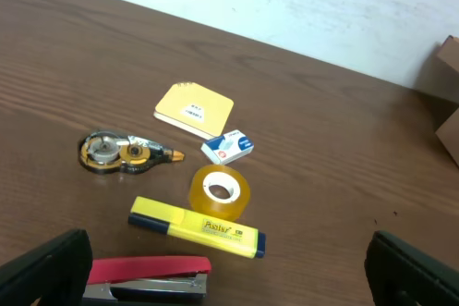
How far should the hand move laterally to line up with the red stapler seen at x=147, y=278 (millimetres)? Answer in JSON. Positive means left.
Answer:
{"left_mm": 54}
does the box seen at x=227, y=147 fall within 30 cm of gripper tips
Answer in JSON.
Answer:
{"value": true}
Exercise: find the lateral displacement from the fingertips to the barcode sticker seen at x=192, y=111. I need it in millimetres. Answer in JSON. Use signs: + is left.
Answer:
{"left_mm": 40}
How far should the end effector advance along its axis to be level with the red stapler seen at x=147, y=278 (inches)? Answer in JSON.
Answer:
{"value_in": 3}
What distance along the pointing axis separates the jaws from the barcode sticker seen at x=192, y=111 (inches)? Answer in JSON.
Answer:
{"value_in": 10}
